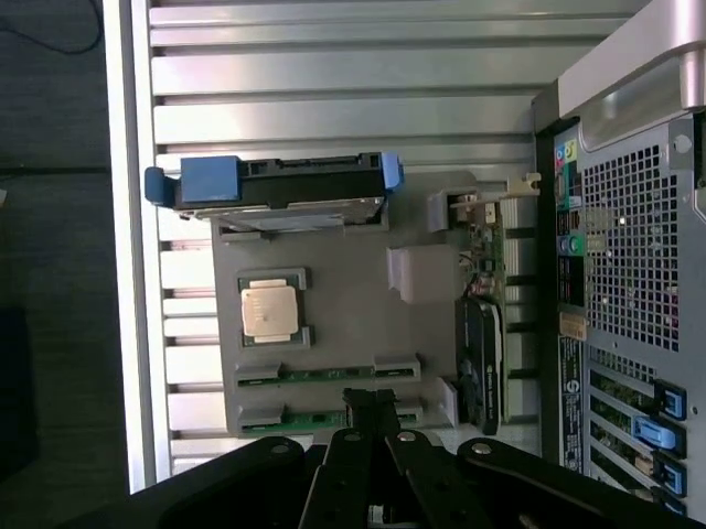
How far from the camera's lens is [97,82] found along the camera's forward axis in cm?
121.5

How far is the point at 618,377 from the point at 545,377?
0.07 metres

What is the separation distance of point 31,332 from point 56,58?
0.78m

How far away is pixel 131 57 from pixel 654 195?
0.39m

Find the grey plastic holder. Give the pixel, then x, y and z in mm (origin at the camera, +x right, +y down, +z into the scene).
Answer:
(330, 288), at (-18, 15, 355)

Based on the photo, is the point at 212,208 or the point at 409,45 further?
the point at 409,45

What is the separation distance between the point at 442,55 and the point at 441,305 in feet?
0.68

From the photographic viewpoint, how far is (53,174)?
1.21 meters

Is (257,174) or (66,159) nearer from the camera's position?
(257,174)

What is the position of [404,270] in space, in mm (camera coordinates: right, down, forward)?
(26, 1, 220)

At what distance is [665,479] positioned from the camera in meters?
0.23

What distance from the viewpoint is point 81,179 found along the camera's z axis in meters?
1.21

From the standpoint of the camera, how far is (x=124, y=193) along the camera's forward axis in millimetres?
357

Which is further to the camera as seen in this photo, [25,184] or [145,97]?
[25,184]

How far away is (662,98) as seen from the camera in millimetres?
226

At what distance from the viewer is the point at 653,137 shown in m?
0.23

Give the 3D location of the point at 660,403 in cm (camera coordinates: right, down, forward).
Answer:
(16.9, 7.4, 23.5)

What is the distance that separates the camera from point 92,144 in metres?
1.21
